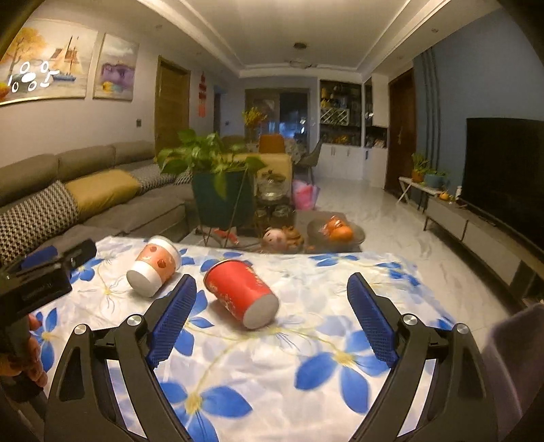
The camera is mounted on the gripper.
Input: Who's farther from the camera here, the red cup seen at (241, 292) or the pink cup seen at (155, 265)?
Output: The pink cup.
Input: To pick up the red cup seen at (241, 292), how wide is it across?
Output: 56 millimetres.
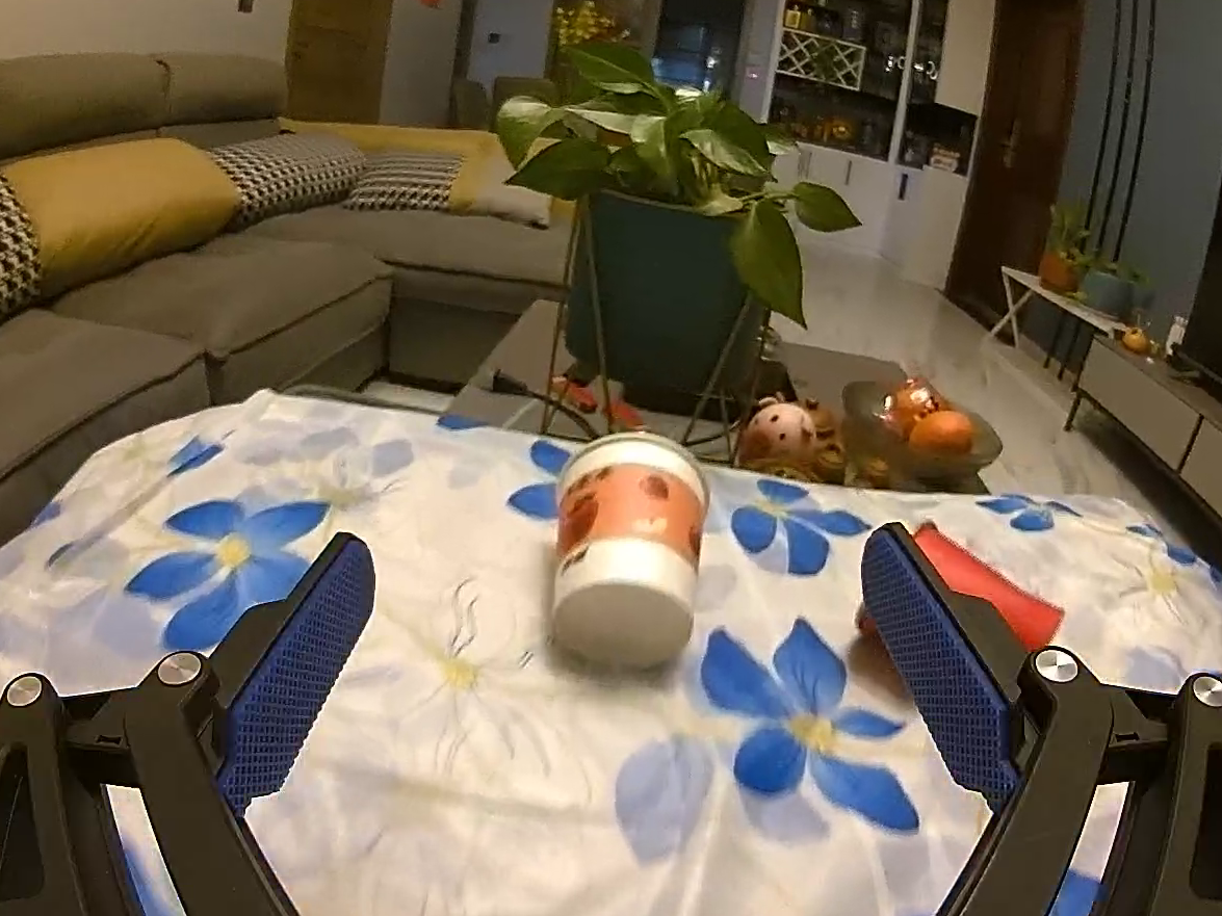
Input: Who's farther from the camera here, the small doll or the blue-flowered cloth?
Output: The small doll.
